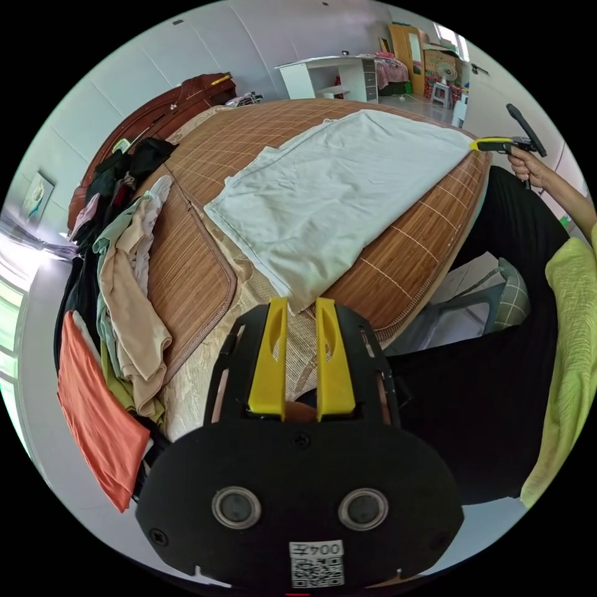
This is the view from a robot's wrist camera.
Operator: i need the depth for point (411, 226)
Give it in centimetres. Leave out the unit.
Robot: 17.5
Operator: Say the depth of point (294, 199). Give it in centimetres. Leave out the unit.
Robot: 25.8
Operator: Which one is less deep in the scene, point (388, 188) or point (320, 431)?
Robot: point (320, 431)
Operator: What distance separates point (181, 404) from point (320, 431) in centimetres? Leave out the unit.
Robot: 25.3
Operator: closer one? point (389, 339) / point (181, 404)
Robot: point (389, 339)
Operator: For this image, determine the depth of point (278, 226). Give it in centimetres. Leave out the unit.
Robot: 24.3
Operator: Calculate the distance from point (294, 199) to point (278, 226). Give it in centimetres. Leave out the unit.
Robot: 6.3
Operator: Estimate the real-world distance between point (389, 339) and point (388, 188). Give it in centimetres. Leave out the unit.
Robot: 21.8
